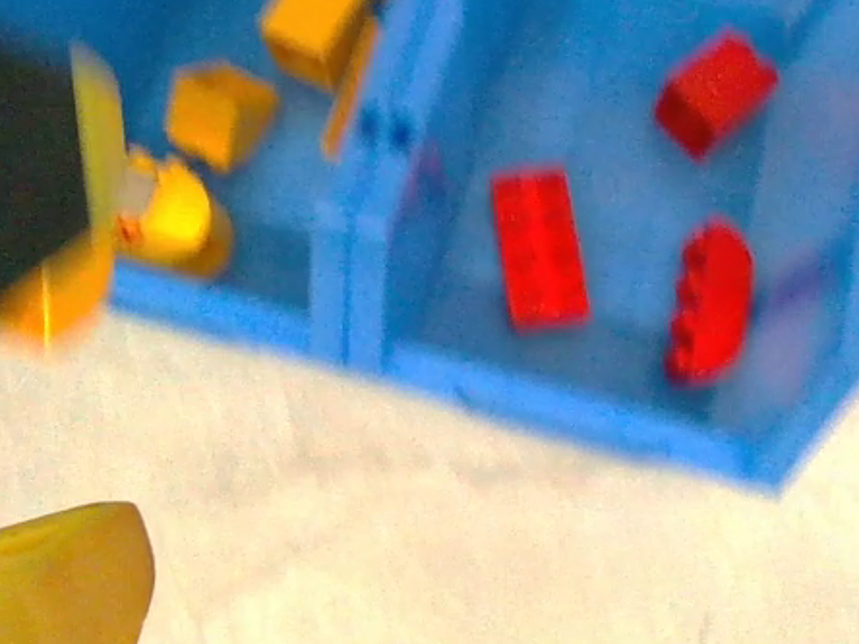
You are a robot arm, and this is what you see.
**Suppose someone rolled the red lego at column 533, row 211 directly at the orange lego at column 223, row 111. Would it head toward the right or left of the photo?**
Left.

**If someone wants to set a spoon beside the orange lego at column 223, row 111 on the same side as the gripper, which side, left or right, in the camera's view should they use?**
Right.

**If you scatter-plot the objects' pixel coordinates on matplotlib's default y-up axes without inverting them, which of the orange lego at column 223, row 111 or the red lego at column 533, row 211 is plotted higher?**
The red lego.

